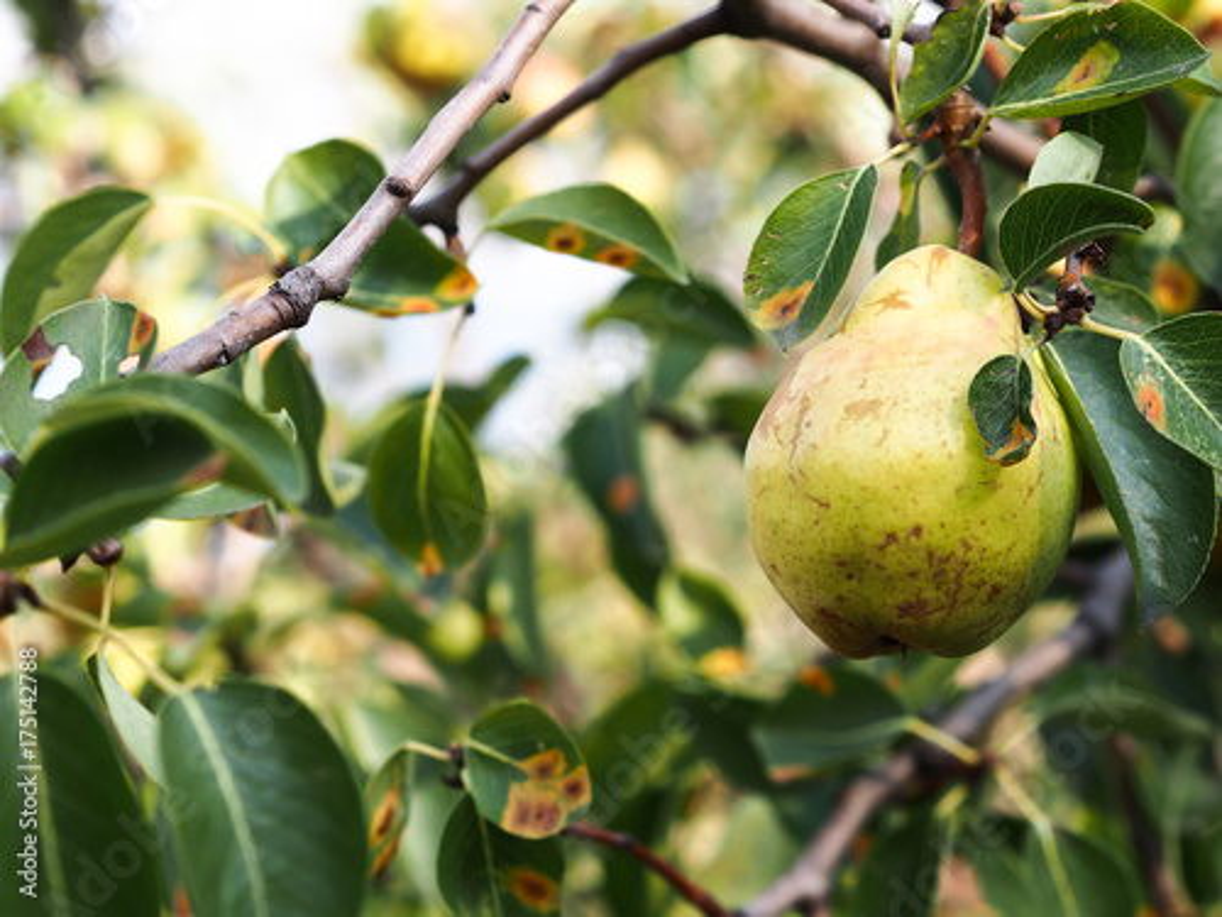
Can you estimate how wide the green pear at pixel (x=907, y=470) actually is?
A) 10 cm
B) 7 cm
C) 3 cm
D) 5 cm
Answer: B
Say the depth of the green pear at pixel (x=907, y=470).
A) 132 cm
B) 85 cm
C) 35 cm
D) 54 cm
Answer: C
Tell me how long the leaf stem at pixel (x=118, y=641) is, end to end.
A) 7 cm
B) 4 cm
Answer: B
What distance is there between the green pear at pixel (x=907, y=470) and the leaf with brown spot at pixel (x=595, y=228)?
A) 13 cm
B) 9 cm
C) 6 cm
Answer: A
